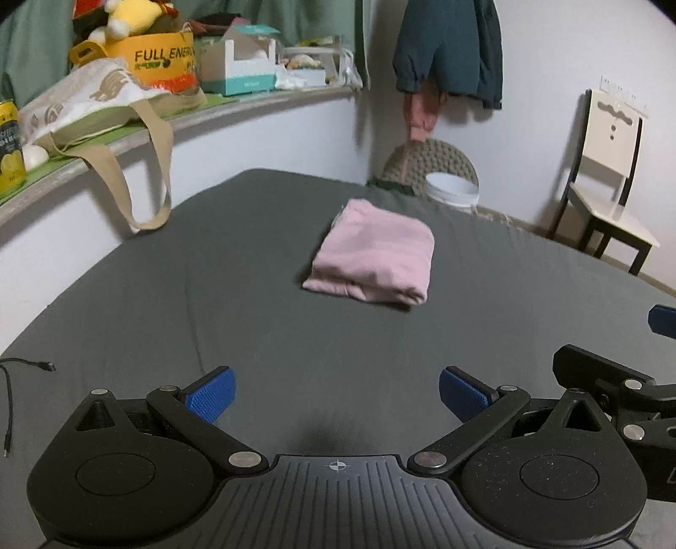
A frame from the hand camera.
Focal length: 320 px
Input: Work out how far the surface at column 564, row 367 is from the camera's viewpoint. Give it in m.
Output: The camera is 0.110 m from the surface at column 564, row 367.
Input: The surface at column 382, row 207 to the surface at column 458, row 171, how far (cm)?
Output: roughly 121.2 cm
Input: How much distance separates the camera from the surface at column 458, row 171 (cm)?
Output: Roughly 148.8 cm from the viewpoint.
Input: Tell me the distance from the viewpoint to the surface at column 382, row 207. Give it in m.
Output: Roughly 0.528 m.
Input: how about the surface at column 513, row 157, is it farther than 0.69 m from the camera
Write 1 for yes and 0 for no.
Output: 1
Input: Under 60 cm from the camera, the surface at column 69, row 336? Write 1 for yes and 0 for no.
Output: 1
